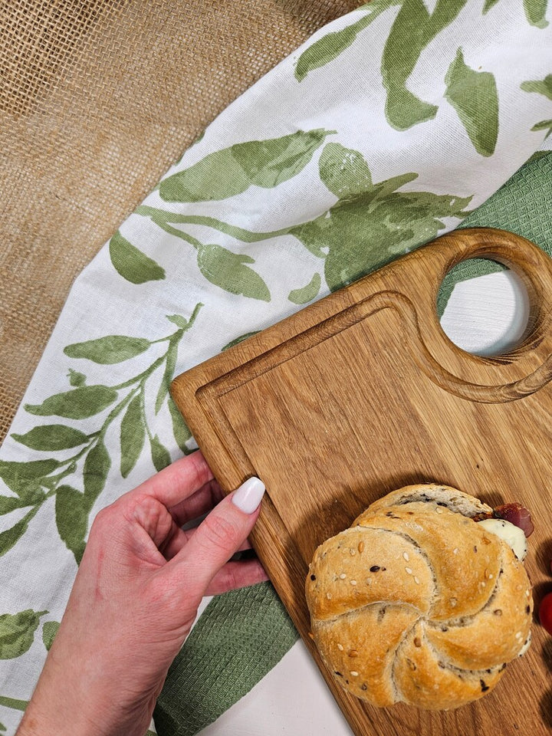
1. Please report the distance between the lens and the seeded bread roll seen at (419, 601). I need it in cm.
around 38.5 cm
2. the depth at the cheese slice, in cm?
around 40.1 cm
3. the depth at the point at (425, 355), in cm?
around 43.7 cm
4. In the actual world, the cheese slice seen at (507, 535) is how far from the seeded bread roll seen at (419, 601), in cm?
around 5.4 cm
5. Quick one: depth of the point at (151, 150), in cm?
around 44.3 cm
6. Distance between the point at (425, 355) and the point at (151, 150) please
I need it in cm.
around 17.7 cm
